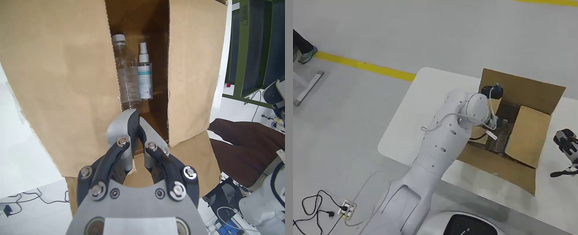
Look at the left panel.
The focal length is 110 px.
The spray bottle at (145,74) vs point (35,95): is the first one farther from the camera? Yes.
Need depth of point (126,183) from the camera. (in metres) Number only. 0.180
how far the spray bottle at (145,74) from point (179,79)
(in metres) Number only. 0.124
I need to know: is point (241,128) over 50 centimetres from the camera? Yes.
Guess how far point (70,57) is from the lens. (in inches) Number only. 4.4
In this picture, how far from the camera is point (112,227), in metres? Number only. 0.048
